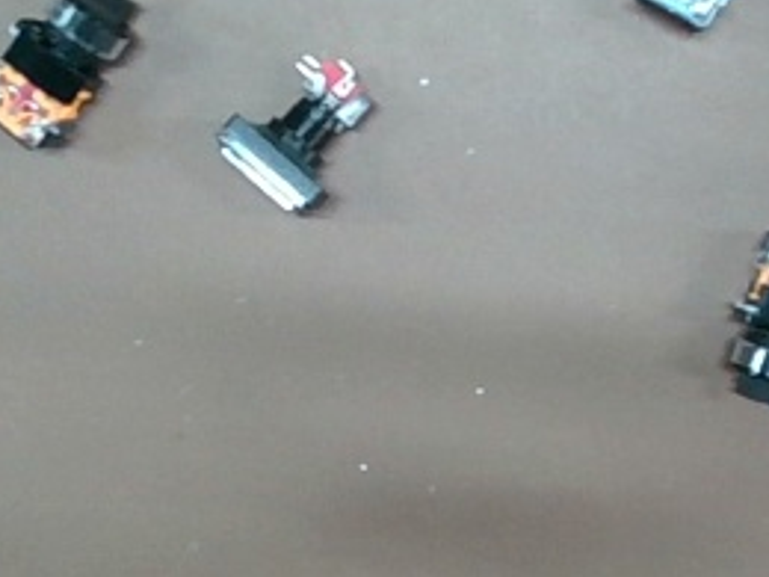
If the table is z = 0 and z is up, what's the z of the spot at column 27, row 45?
2.9 centimeters

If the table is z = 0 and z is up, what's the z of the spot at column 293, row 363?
0.0 centimeters

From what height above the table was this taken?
52.8 centimeters

